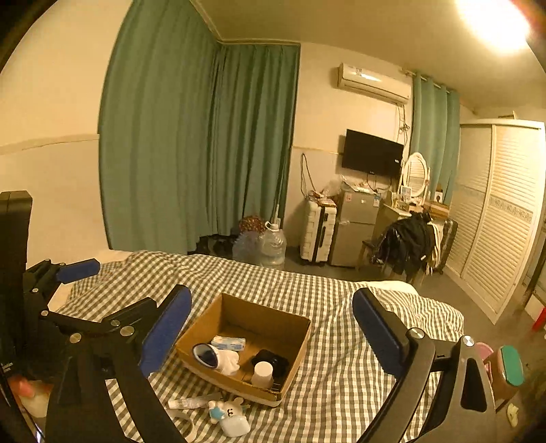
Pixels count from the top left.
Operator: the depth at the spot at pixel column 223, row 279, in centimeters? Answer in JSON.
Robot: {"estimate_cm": 64.0}
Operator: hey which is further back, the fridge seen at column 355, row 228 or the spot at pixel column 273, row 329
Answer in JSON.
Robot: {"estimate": "fridge seen at column 355, row 228"}
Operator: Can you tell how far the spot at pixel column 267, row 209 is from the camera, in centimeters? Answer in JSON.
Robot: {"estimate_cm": 247.9}
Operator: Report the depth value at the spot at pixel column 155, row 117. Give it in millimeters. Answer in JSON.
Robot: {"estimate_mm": 1084}
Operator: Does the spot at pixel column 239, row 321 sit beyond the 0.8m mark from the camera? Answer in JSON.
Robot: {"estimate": false}
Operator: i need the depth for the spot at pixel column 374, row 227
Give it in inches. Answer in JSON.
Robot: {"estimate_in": 83.5}
